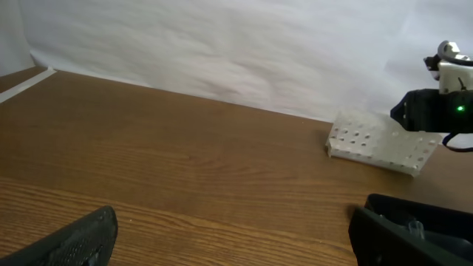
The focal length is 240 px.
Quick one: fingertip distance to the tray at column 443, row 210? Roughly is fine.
Roughly 389 millimeters.
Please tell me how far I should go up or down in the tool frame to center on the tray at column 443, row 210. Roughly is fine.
173 millimeters down.
